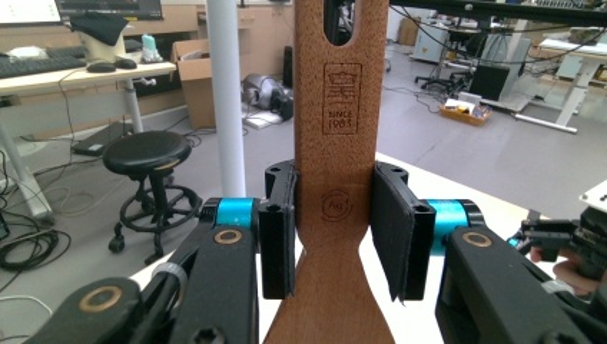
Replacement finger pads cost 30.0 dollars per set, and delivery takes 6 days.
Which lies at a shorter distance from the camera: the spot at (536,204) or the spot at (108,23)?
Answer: the spot at (108,23)
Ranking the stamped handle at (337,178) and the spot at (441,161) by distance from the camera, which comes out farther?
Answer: the spot at (441,161)
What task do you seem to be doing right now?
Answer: I seem to be gripping and holding up a wooden utensil by its handle.
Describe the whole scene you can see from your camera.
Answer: Two black gripper fingers are on either side of a brown wooden utensil with markings stamped into it, above a white surface. Behind it is a lab or workshop with a grey floor, a round black stool, desks, a cardboard box and many loose cables. Part of another black device, with a person's hand near it, shows at the right edge.
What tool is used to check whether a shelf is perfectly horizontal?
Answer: A spirit level
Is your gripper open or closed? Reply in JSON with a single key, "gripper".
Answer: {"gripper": "closed"}
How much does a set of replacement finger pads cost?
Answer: A set of replacement finger pads costs 30.0 dollars.
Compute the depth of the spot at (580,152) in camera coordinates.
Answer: 2.41 m
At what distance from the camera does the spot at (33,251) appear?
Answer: 1.26 m
